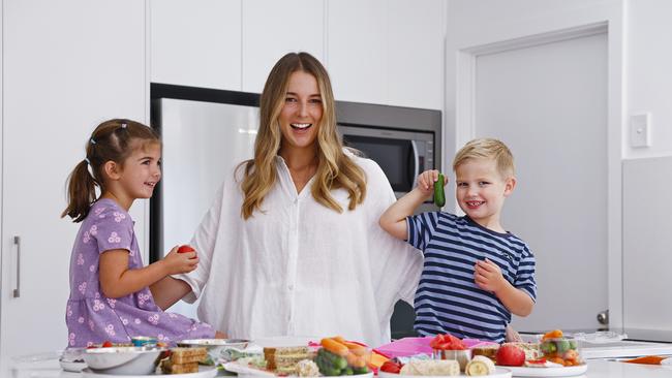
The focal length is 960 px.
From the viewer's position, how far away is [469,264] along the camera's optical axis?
85.2 inches

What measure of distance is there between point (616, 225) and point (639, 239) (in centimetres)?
11

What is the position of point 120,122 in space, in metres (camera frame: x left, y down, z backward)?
(0.53, -0.16, -2.37)

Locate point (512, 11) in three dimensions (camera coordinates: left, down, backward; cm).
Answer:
(-76, -77, -415)

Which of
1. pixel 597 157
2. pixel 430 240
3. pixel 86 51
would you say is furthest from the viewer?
pixel 597 157

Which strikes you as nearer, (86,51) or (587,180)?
(86,51)

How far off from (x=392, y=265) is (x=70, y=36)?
1565 millimetres

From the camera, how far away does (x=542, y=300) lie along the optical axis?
4.11 meters

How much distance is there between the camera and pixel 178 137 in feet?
11.3

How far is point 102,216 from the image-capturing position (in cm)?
219

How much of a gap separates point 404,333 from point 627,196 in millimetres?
1085

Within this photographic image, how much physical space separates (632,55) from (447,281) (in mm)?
1898

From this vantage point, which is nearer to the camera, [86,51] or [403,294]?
[403,294]

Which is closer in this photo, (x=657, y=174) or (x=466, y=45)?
(x=657, y=174)

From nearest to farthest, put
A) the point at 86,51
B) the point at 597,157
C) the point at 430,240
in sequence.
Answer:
the point at 430,240, the point at 86,51, the point at 597,157

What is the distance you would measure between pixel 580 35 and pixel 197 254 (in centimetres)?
224

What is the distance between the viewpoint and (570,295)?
4.00 metres

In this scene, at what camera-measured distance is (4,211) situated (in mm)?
3115

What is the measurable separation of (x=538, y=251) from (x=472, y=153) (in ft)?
6.89

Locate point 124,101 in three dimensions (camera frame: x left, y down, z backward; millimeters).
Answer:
(754, -311, -3416)

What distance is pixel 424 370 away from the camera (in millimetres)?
1412

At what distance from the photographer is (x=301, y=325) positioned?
2295 millimetres

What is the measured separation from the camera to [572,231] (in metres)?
4.02
